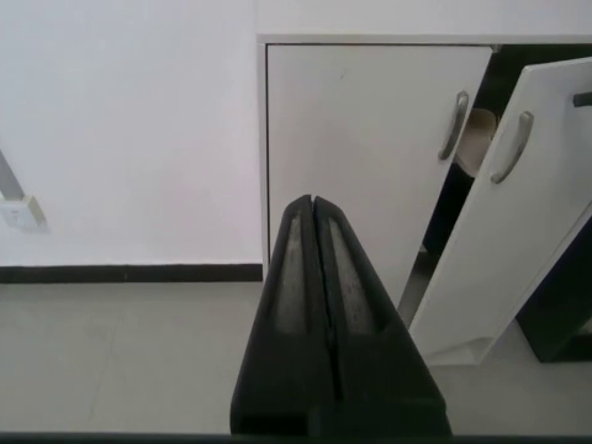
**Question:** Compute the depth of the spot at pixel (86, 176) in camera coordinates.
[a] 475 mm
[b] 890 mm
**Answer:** [b]

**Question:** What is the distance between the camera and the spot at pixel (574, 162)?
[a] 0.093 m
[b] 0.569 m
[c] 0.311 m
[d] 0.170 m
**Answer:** [b]

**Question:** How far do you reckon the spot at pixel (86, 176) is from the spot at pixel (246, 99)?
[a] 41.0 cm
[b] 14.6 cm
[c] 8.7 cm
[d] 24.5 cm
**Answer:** [a]

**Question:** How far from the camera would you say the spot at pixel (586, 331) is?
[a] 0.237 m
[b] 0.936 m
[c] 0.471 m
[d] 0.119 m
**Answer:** [b]

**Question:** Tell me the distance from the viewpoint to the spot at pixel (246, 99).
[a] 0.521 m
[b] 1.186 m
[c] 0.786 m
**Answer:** [c]

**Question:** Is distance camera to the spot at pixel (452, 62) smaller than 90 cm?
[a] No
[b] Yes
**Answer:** [b]

